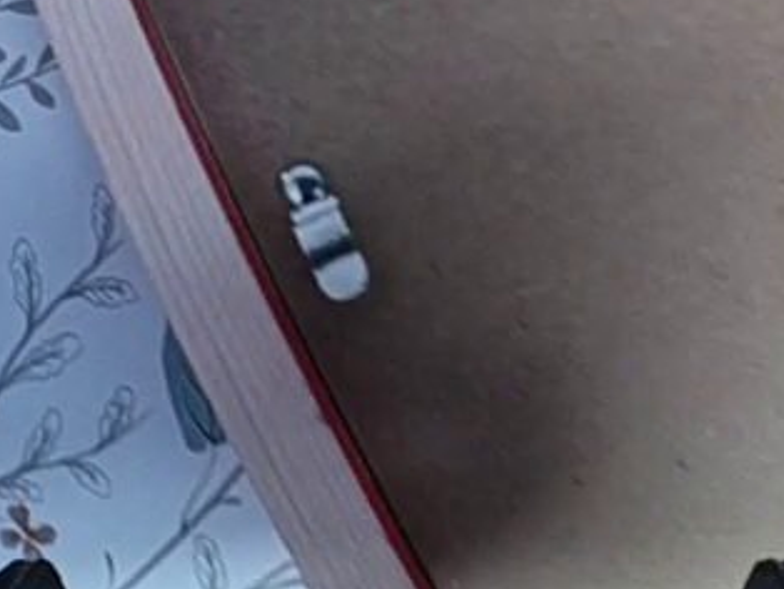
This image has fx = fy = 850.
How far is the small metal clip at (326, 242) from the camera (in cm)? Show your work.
Actual size ≈ 2.3 cm
Endpoints: (293, 165), (352, 300)
Size in the image = sqrt((352 - 293)^2 + (300 - 165)^2) = 147 px
Distance from the camera = focal length * actual size / size in the image = 850 * 2.3 / 147 = 13.3 cm
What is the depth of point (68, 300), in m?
0.147
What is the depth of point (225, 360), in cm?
12.9
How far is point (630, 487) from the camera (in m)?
0.128
